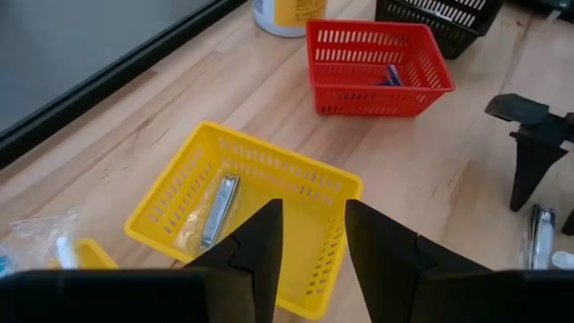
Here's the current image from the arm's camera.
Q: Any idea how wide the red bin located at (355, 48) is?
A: 16.3 cm.
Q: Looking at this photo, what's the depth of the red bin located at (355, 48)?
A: 37.3 cm.
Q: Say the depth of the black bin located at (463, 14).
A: 44.6 cm.
